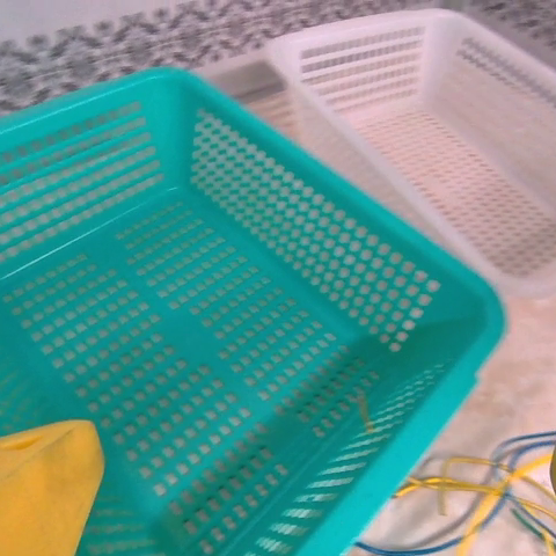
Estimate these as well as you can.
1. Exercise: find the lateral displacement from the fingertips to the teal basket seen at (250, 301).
About 0.063 m to the left, I think.
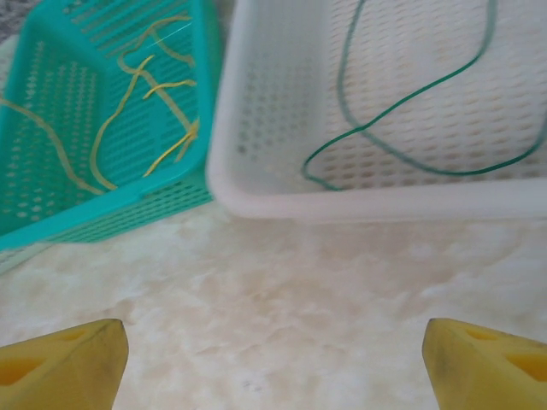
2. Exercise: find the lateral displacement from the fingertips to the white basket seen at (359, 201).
About 0.042 m to the right, I think.
